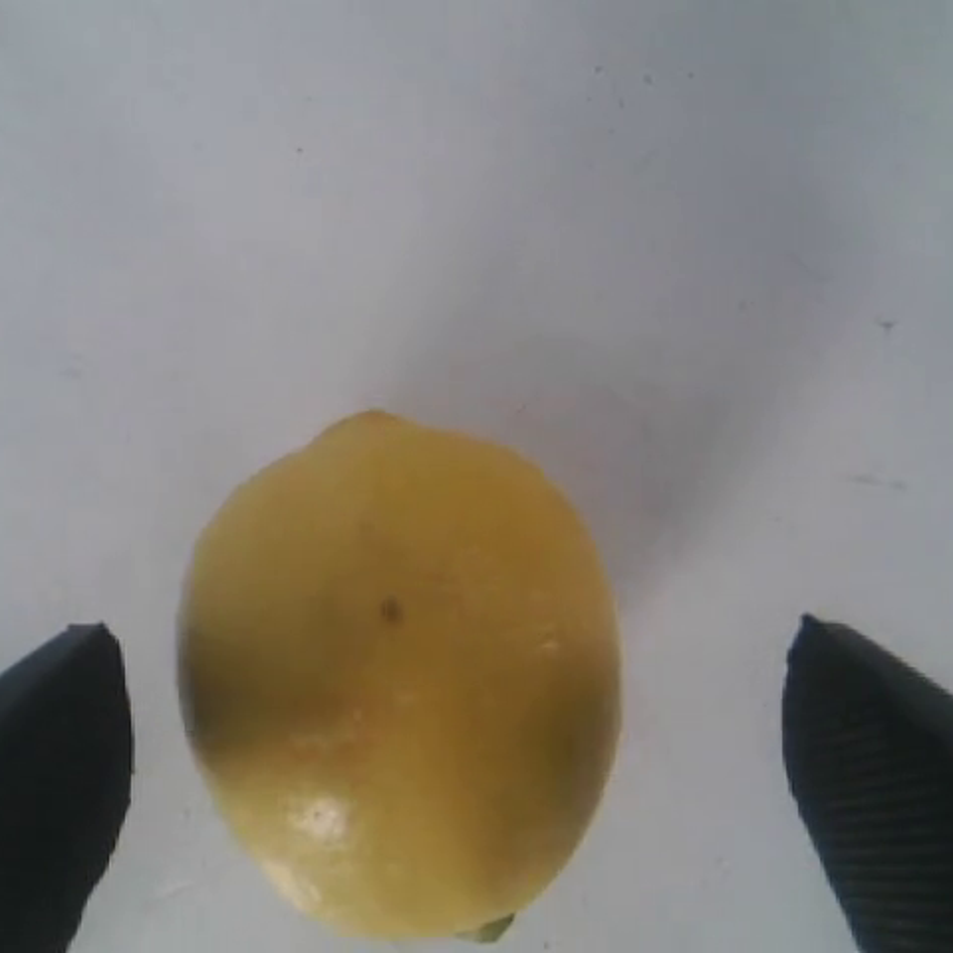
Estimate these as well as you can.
To center the lemon at (402, 656) on the tool axis, the gripper moves 0.6 cm left and 1.3 cm up.
